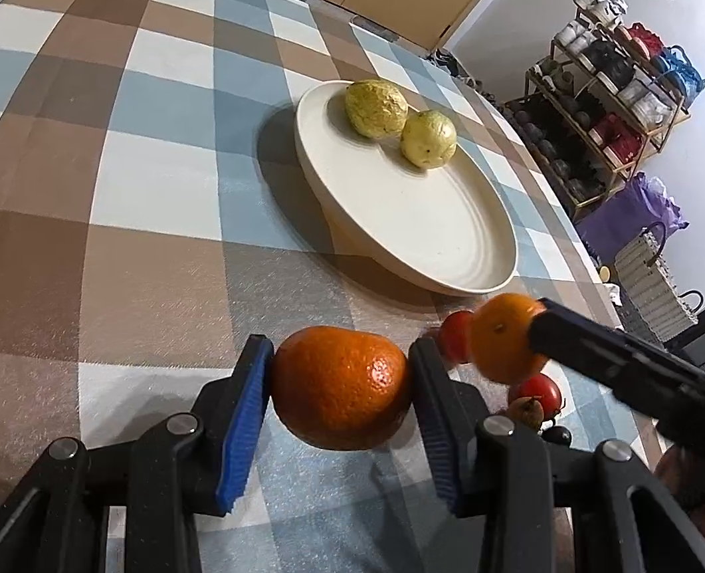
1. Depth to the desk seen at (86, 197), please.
About 15.6 centimeters
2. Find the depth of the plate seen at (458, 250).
About 29.8 centimeters
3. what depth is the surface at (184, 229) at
About 18.1 centimeters
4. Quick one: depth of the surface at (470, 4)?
About 208.8 centimeters
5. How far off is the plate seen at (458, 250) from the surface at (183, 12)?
About 31.3 centimeters
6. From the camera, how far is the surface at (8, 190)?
About 13.2 centimeters
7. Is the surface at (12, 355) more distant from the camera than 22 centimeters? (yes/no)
No
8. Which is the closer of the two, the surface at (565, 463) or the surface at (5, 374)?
The surface at (565, 463)
